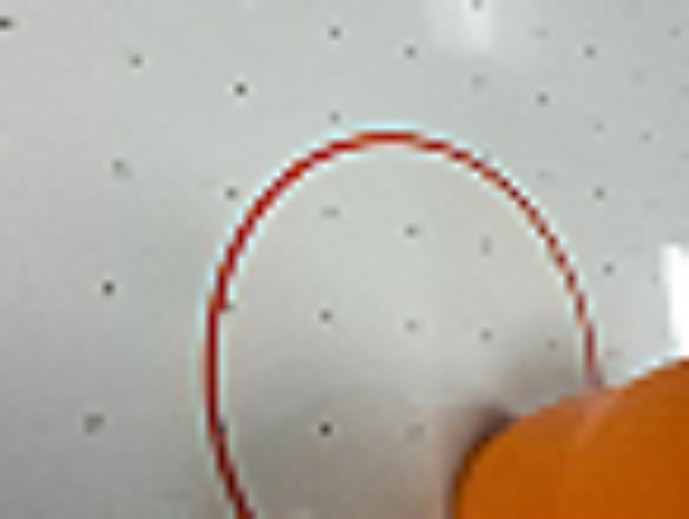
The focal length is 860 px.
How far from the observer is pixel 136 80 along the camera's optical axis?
185 millimetres

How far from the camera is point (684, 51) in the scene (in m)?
0.306

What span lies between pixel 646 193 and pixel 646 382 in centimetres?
12.3

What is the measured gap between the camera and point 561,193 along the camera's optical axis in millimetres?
251

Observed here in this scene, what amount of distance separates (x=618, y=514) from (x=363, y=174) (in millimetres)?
100

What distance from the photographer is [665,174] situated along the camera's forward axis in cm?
28.2

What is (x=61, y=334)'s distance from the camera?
168 mm

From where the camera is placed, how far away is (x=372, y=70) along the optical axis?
0.725 feet

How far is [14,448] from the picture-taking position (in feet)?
0.525

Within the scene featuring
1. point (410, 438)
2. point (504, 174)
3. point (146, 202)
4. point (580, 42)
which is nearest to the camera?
point (146, 202)

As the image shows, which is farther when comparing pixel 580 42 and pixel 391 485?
pixel 580 42

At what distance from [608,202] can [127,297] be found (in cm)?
15.4

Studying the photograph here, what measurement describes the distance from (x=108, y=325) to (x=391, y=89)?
3.74 inches

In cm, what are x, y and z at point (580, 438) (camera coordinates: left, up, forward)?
(-4.8, -3.7, 17.3)

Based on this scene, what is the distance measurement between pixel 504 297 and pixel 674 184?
9.6 cm

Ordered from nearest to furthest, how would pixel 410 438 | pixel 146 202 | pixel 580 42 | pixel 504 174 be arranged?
1. pixel 146 202
2. pixel 410 438
3. pixel 504 174
4. pixel 580 42

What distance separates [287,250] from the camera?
0.646ft

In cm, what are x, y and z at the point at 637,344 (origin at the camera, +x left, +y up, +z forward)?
(-8.9, -2.6, 25.6)

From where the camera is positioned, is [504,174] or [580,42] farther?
[580,42]

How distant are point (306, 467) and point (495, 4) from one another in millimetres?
147

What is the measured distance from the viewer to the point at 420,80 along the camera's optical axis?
0.751ft

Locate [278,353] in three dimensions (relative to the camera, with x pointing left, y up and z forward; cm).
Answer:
(1.4, -2.0, 19.1)
